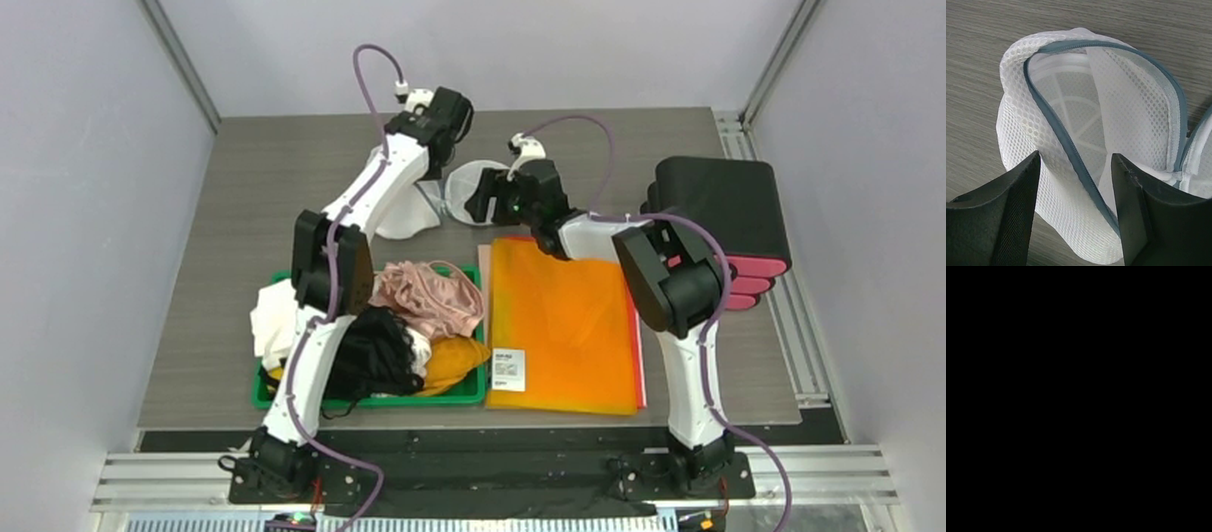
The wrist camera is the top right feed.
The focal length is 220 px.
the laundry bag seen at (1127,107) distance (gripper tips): 7.5 cm
